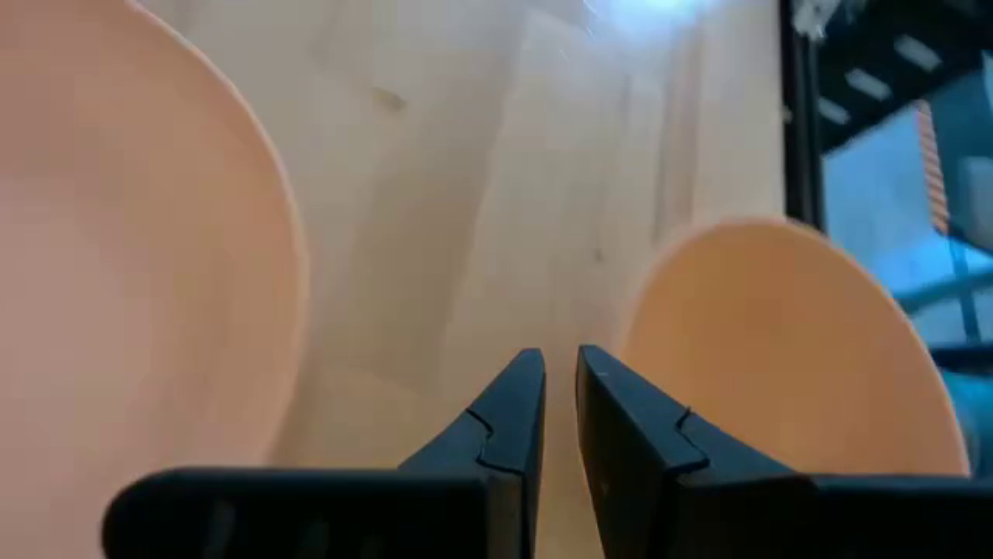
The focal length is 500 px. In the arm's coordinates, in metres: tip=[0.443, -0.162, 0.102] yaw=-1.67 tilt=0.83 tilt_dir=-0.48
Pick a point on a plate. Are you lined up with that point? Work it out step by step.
Plate: pixel (140, 280)
Spot straight below the gripper: (430, 429)
Gap right in the picture ≈ -0.106 m
Gap up in the picture ≈ 0.044 m
Picture right, in the arm's axes = (cos(yaw), sin(yaw)) = (cos(-1.67), sin(-1.67)) = (-0.099, -0.995)
Picture up, in the arm's axes = (-sin(yaw), cos(yaw)) = (0.995, -0.099)
Move = gap right · picture right + gap up · picture up = -0.106 · (-0.099, -0.995) + 0.044 · (0.995, -0.099) = (0.054, 0.101) m
Goal = tip + move = (0.443, -0.162) + (0.054, 0.101) = (0.497, -0.061) m
Distance to move = √(0.054² + 0.101²) = 0.115 m
Lined up (within 0.02 m)? 0.115 ≥ 0.02, so no
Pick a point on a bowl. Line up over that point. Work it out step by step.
Bowl: pixel (776, 357)
Spot straight below the gripper: (430, 429)
Gap right in the picture ≈ 0.147 m
Gap up in the picture ≈ 0.033 m
Picture right, in the arm's axes = (cos(yaw), sin(yaw)) = (cos(-1.67), sin(-1.67)) = (-0.099, -0.995)
Picture up, in the arm's axes = (-sin(yaw), cos(yaw)) = (0.995, -0.099)
Move = gap right · picture right + gap up · picture up = 0.147 · (-0.099, -0.995) + 0.033 · (0.995, -0.099) = (0.018, -0.150) m
Goal = tip + move = (0.443, -0.162) + (0.018, -0.150) = (0.461, -0.312) m
Distance to move = √(0.018² + (-0.150)²) = 0.151 m
Lined up already (within 0.02 m)? 0.151 ≥ 0.02, so no
